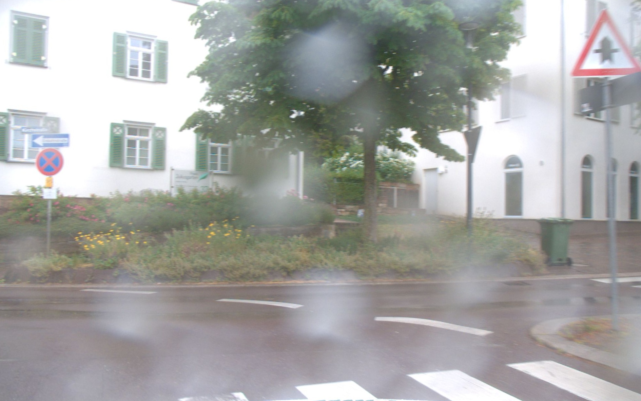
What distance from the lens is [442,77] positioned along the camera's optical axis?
10874 millimetres

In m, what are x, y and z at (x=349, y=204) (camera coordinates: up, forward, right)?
(-0.17, 23.16, 1.22)

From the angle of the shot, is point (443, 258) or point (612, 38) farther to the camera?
point (443, 258)

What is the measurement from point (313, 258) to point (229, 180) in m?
7.88

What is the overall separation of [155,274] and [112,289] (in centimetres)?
82

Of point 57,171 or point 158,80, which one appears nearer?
point 57,171

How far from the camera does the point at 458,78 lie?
1060 cm

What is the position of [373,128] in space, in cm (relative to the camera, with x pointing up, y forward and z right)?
(161, 1279, 123)

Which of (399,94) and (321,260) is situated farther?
(399,94)

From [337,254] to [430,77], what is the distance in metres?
3.91

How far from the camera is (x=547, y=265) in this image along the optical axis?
11.7m

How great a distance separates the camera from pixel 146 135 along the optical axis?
58.1 ft

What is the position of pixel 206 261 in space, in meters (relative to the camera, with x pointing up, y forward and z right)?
(-1.21, 11.43, -2.37)

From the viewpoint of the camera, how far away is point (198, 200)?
15613 millimetres

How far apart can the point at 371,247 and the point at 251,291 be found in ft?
10.3

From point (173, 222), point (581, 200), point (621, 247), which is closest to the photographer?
point (173, 222)

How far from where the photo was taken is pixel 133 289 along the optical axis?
416 inches

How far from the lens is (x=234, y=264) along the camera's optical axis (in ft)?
36.3

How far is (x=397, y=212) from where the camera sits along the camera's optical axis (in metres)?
24.0

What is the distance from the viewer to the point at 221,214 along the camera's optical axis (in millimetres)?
15590

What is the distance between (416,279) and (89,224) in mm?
8707

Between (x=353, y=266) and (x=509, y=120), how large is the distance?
14.1 metres

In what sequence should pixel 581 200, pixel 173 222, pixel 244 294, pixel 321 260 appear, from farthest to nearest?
pixel 581 200
pixel 173 222
pixel 321 260
pixel 244 294
